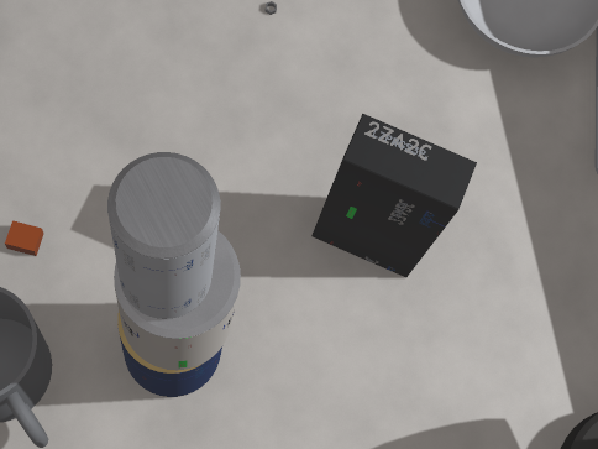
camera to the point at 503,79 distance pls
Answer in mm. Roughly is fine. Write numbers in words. Nine hundred fifty-six millimetres
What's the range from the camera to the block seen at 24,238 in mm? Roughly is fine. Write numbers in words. Eight hundred fifty-three millimetres
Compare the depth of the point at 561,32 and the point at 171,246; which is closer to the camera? The point at 171,246
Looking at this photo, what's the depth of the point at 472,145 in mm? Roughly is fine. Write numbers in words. Nine hundred thirty-three millimetres
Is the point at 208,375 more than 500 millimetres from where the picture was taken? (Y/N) Y
